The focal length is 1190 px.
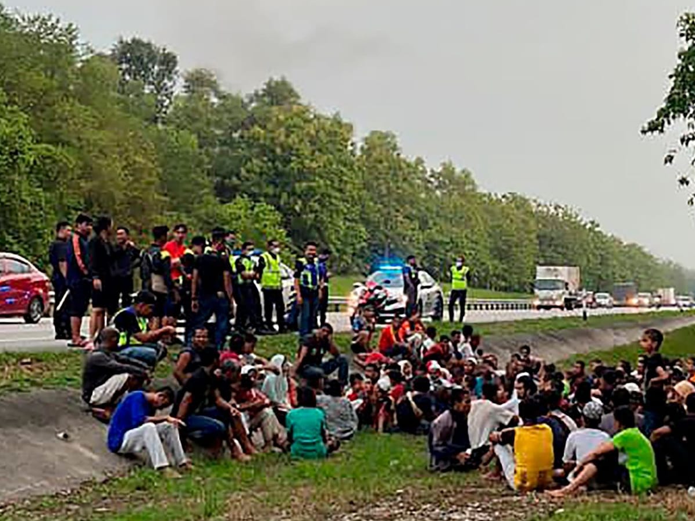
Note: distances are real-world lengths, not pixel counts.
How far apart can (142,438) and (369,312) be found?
39.1ft

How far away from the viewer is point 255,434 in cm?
1553

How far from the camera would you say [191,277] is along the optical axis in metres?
17.7

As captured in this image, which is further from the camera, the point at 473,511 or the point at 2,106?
the point at 2,106

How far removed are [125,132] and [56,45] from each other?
18.9 feet

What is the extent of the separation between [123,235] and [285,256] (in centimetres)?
4576

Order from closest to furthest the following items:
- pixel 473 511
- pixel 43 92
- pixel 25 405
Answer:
pixel 473 511, pixel 25 405, pixel 43 92

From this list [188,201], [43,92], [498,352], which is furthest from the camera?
[188,201]

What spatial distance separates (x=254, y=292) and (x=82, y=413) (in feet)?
27.3

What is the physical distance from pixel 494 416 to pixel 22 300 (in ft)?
46.9

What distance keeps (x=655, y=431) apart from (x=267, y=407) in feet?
17.4

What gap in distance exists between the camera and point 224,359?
52.5 feet

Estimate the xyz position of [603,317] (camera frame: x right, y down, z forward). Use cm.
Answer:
(1042, 233, 4766)

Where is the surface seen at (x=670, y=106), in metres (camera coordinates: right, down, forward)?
(9.26, -4.42, 33.46)

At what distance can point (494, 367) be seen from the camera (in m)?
20.5

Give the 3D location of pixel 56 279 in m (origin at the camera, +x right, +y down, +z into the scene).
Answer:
(-4.56, 0.29, 18.98)

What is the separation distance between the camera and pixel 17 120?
46328 millimetres

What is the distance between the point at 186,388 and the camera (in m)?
14.2

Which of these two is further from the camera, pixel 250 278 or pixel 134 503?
pixel 250 278

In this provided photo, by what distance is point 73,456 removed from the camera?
1352 centimetres

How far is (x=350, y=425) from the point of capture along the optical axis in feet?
54.9

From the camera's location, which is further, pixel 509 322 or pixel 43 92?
pixel 43 92

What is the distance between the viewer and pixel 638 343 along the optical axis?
39.7 m
